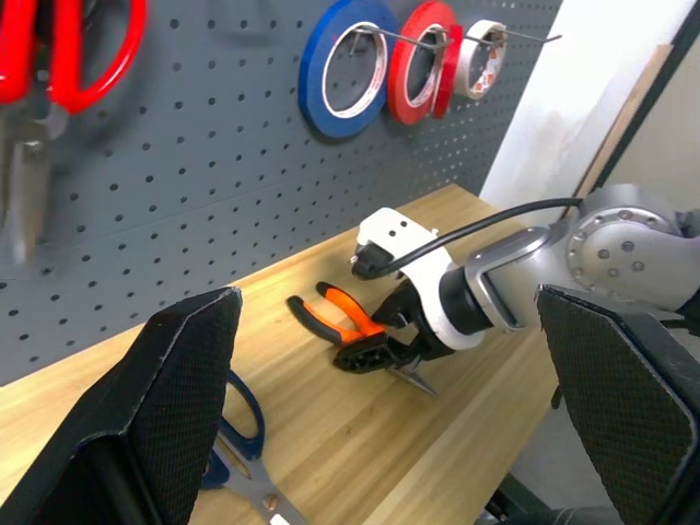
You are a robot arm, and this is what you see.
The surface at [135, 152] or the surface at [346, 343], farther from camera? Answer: The surface at [346, 343].
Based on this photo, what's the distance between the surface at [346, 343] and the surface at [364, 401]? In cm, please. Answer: 5.5 cm.
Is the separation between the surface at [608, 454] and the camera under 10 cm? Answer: Yes.
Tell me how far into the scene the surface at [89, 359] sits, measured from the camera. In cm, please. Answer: 33.7 cm.
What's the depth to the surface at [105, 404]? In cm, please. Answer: 6.1 cm.
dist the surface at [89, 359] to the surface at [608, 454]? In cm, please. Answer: 36.4 cm.
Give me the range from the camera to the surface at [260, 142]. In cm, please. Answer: 34.9 cm.
